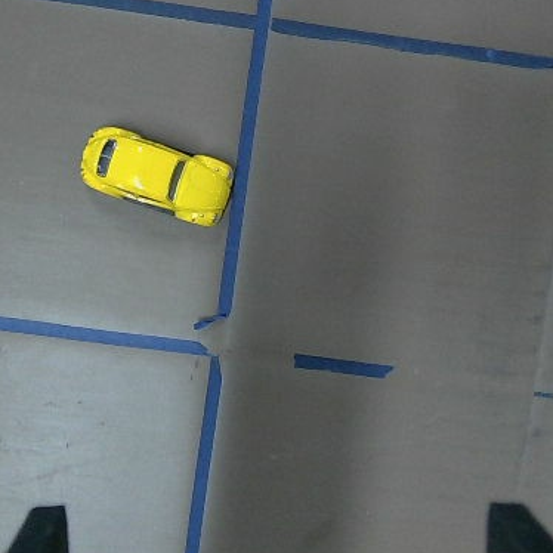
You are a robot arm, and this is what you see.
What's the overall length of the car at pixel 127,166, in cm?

It's about 10.5 cm long.

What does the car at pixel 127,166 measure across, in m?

0.043 m wide.

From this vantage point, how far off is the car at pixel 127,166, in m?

Estimated at 0.467 m.

